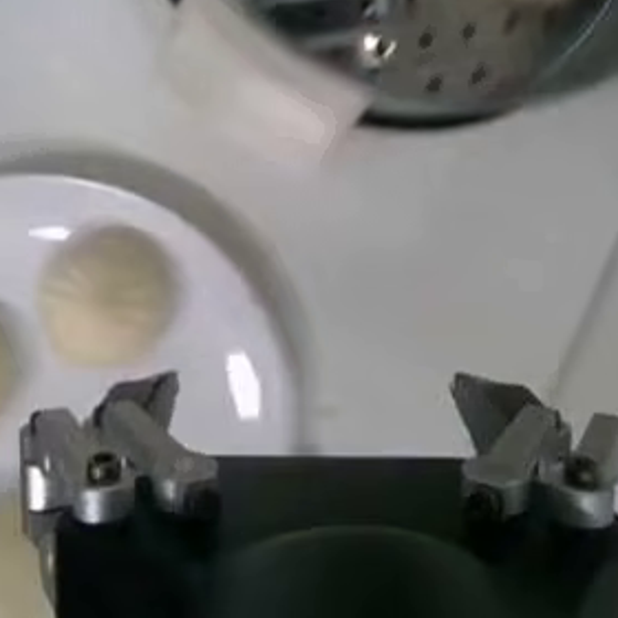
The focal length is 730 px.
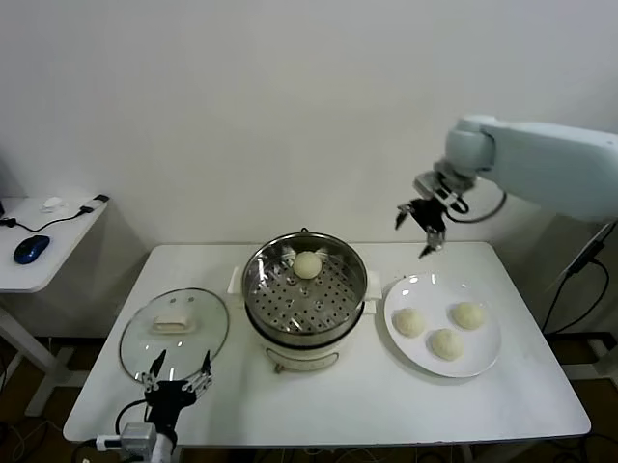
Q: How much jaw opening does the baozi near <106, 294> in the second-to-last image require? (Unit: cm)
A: 7.8 cm
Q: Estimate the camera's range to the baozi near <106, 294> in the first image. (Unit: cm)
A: 41.3 cm
